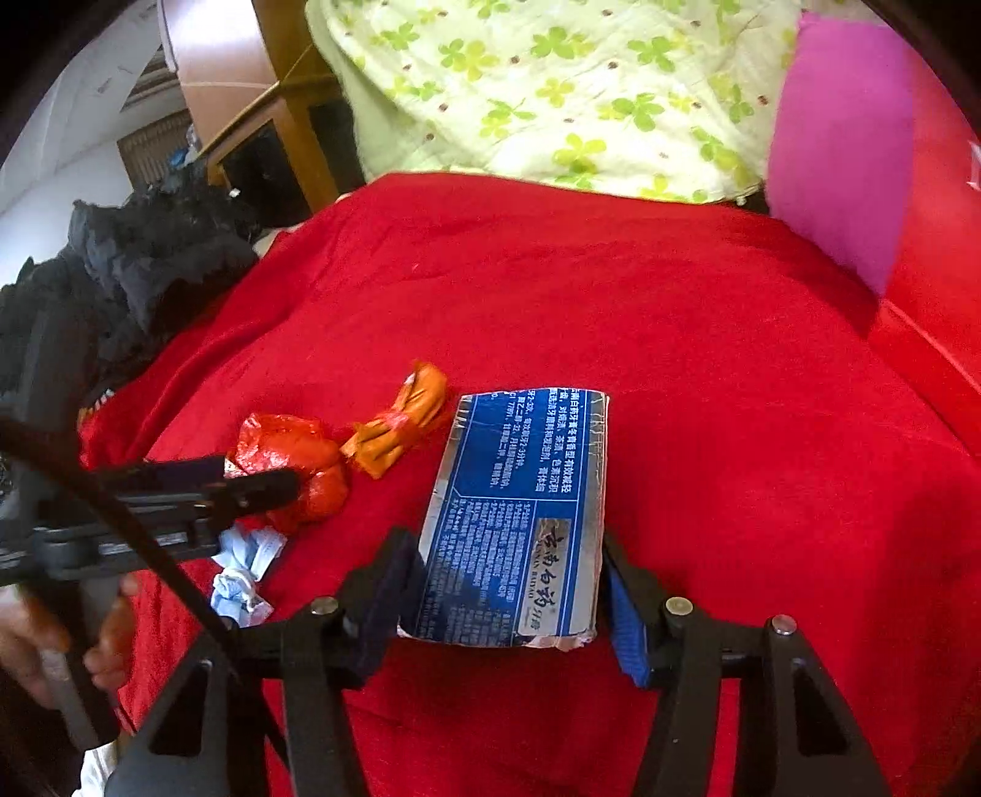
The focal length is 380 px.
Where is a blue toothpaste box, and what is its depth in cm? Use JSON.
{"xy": [512, 532], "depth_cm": 10.5}
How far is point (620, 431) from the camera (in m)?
0.183
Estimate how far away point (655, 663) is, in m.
0.061
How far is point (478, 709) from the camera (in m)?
0.114
